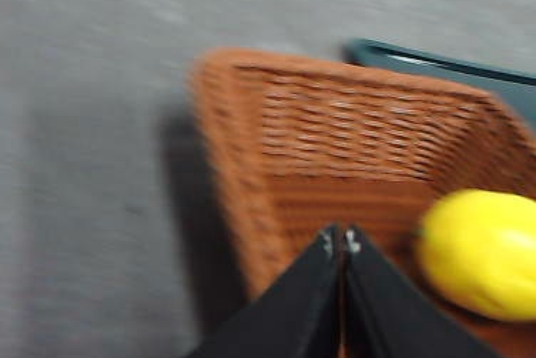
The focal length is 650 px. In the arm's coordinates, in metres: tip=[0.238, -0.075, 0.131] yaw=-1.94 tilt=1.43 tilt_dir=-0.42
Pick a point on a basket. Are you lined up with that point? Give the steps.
Basket: pixel (317, 143)
Where the gripper would land if lowered vertically: below the picture
Offset right in the picture ≈ 0.022 m
Offset up in the picture ≈ 0.191 m
Picture right, in the arm's axes = (cos(yaw), sin(yaw)) = (cos(-1.94), sin(-1.94)) = (-0.361, -0.933)
Picture up, in the arm's axes = (-sin(yaw), cos(yaw)) = (0.933, -0.361)
Move = offset right * picture right + offset up * picture up = 0.022 * (-0.361, -0.933) + 0.191 * (0.933, -0.361) = (0.170, -0.089) m
New position = tip + move = (0.238, -0.075) + (0.170, -0.089) = (0.408, -0.164) m
Length of the move = sqrt(0.170^2 + (-0.089)^2) = 0.192 m
Lined up (within 0.02 m)? 0.192 >= 0.02, so no
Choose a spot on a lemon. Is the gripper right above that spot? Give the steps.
Lemon: pixel (499, 254)
Where the gripper would land if lowered vertically: below the picture
Offset right in the picture ≈ 0.096 m
Offset up in the picture ≈ 0.106 m
Picture right, in the arm's axes = (cos(yaw), sin(yaw)) = (cos(-1.94), sin(-1.94)) = (-0.361, -0.933)
Picture up, in the arm's axes = (-sin(yaw), cos(yaw)) = (0.933, -0.361)
Move = offset right * picture right + offset up * picture up = 0.096 * (-0.361, -0.933) + 0.106 * (0.933, -0.361) = (0.064, -0.128) m
New position = tip + move = (0.238, -0.075) + (0.064, -0.128) = (0.302, -0.203) m
Length of the move = sqrt(0.064^2 + (-0.128)^2) = 0.143 m
Lined up (within 0.02 m)? 0.143 >= 0.02, so no
